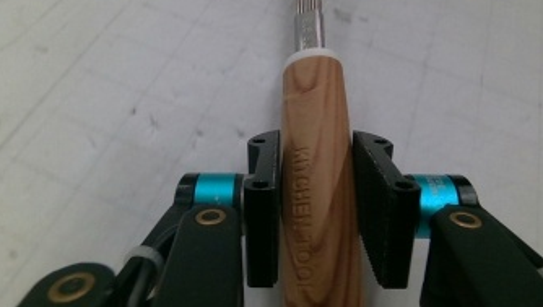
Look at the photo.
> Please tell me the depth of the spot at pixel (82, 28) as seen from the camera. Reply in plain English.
The depth of the spot at pixel (82, 28) is 0.143 m.
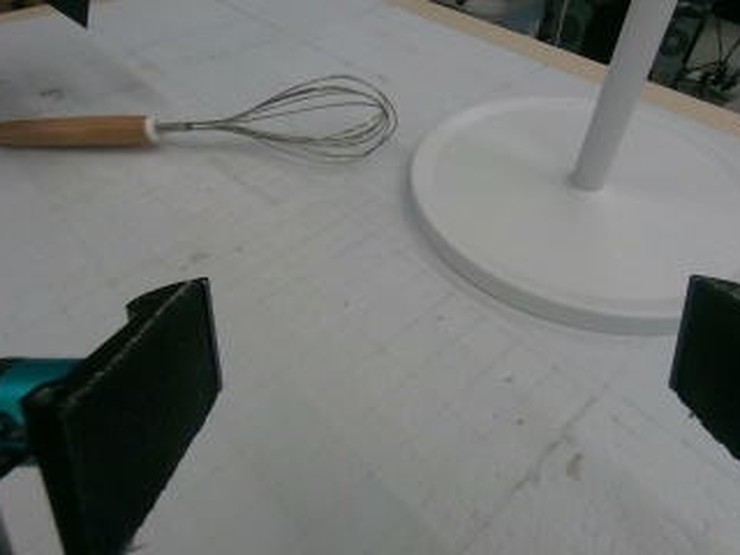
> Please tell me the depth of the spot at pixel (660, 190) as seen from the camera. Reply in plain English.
The depth of the spot at pixel (660, 190) is 0.281 m.
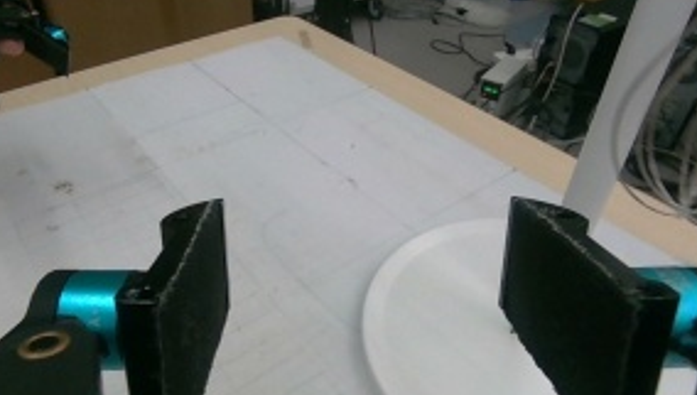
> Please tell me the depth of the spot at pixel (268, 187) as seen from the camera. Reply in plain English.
The depth of the spot at pixel (268, 187) is 0.459 m.
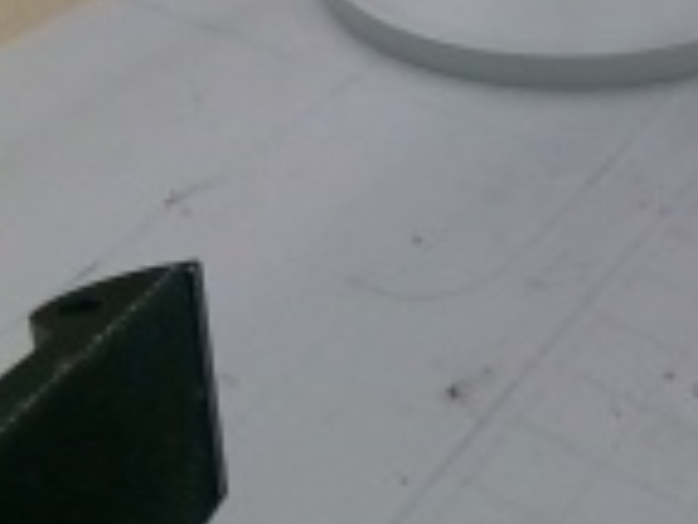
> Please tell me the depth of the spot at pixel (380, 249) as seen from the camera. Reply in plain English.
The depth of the spot at pixel (380, 249) is 0.304 m.
